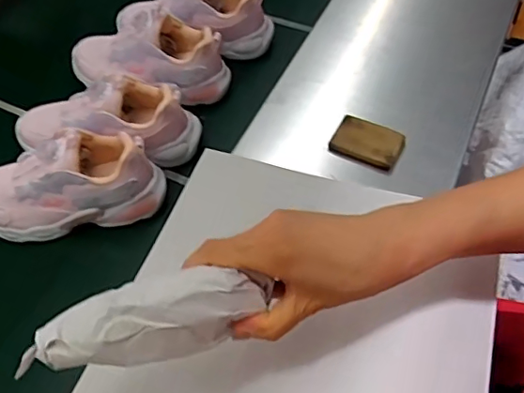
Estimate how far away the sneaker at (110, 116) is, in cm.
62.1
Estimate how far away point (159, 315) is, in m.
0.314
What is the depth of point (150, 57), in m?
0.650
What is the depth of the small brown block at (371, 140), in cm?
59.5
